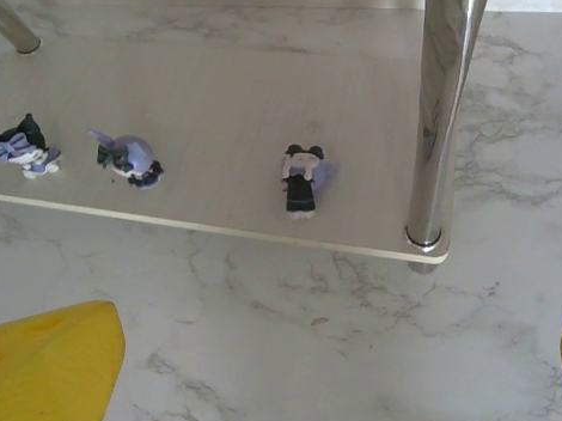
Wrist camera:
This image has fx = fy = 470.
Q: Is the figurines located at (301,180) leftwards compared to the claw? Write 1 for yes and 0 for no.
A: 1
Q: How far is it, along the gripper's heading, from the fingertips to the figurines located at (301,180)?
A: Roughly 25.7 centimetres.
